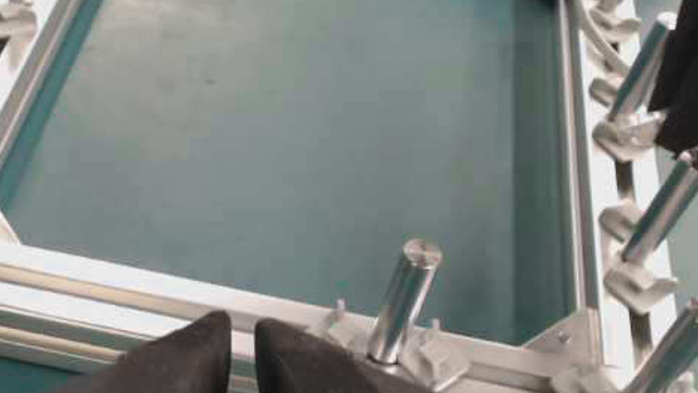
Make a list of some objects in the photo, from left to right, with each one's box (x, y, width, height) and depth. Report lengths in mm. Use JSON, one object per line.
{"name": "white plastic clip", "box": [306, 299, 60, 55], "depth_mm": 336}
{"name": "silver metal rod", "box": [368, 239, 74, 126], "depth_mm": 297}
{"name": "white plastic clip", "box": [398, 320, 73, 72], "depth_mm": 326}
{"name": "white plastic clip", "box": [589, 72, 36, 36], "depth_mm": 425}
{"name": "white plastic clip", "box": [590, 6, 51, 39], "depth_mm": 458}
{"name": "white plastic clip", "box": [592, 114, 73, 49], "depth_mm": 404}
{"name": "white plastic clip", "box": [598, 199, 45, 43], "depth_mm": 377}
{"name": "white plastic clip", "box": [604, 257, 75, 58], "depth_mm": 358}
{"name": "silver metal rod", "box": [608, 12, 68, 109], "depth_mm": 403}

